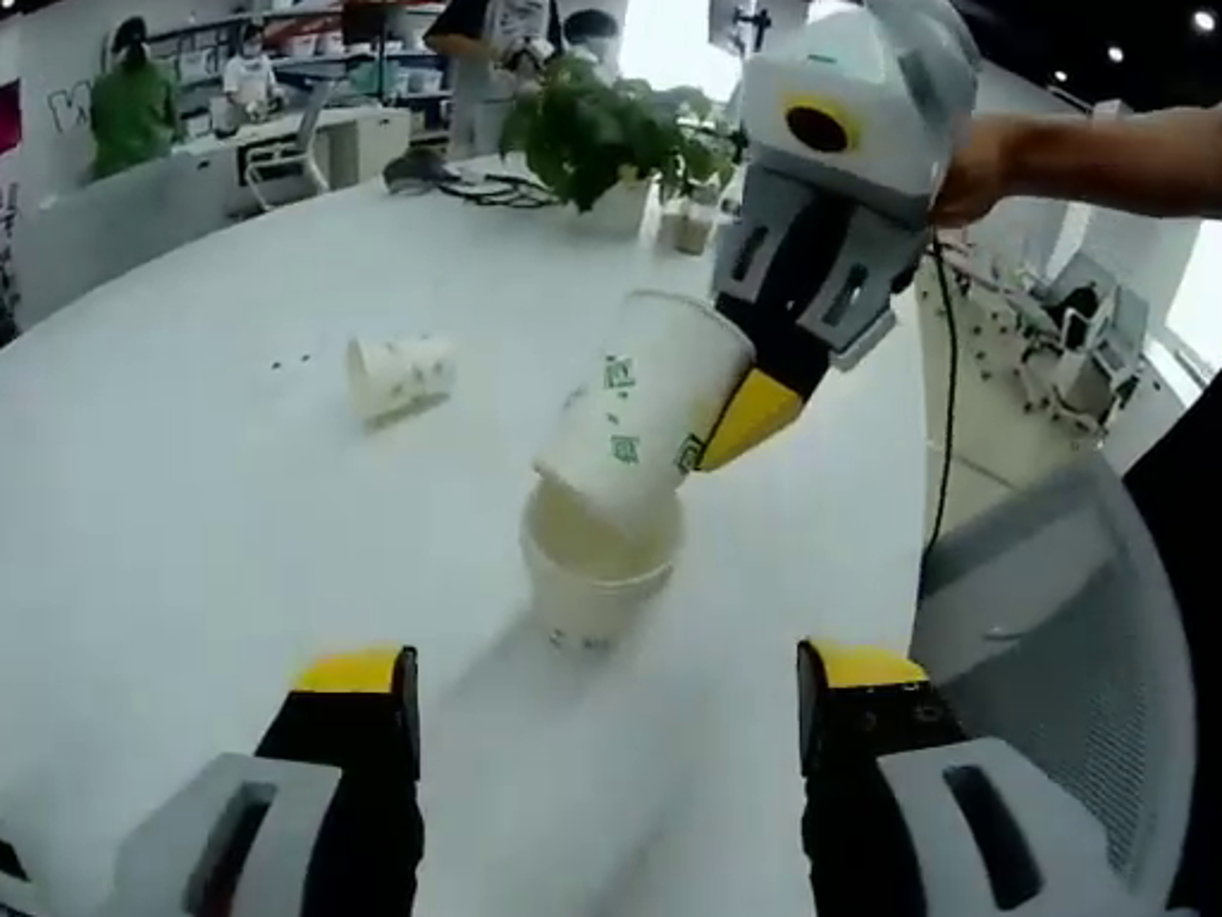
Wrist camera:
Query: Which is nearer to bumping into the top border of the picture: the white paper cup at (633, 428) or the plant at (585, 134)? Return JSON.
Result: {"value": "the plant"}
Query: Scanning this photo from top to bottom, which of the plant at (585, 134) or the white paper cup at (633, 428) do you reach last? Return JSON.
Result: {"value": "the white paper cup"}
